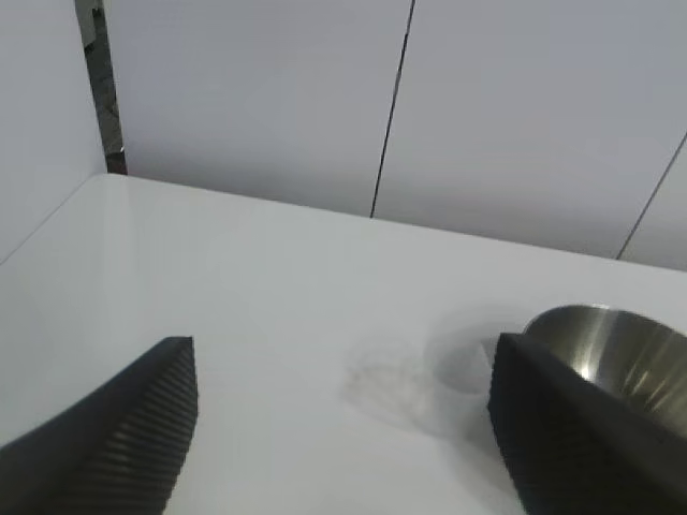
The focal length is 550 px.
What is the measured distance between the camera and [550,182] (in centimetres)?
79.4

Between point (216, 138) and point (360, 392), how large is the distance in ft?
1.467

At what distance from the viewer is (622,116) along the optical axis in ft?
2.358

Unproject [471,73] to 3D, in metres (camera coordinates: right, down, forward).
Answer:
(0.153, -0.214, 0.700)

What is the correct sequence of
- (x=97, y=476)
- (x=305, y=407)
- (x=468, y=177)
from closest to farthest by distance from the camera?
(x=97, y=476)
(x=305, y=407)
(x=468, y=177)

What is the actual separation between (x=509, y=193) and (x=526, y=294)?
191 mm

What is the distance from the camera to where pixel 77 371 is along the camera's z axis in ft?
1.669

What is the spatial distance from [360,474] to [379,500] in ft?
0.084

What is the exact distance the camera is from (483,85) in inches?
27.88

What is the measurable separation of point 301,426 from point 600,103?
541mm

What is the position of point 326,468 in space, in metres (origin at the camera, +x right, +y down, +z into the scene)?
(-0.020, 0.190, 0.469)

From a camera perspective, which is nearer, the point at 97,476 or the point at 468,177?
the point at 97,476

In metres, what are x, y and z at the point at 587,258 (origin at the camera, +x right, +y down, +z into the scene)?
(0.322, 0.020, 0.757)

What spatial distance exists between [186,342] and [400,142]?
68.6 centimetres

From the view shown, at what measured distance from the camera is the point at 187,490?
1.443 feet

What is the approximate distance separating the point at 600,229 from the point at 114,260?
675mm

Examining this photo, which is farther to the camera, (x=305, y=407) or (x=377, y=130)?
(x=377, y=130)

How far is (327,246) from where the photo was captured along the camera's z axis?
69.9 cm

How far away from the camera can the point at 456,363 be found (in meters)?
0.577

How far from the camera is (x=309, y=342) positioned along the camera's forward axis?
57.2 cm

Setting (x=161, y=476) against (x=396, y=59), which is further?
(x=396, y=59)

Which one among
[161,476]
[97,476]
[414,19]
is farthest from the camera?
[414,19]

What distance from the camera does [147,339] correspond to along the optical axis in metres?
0.548
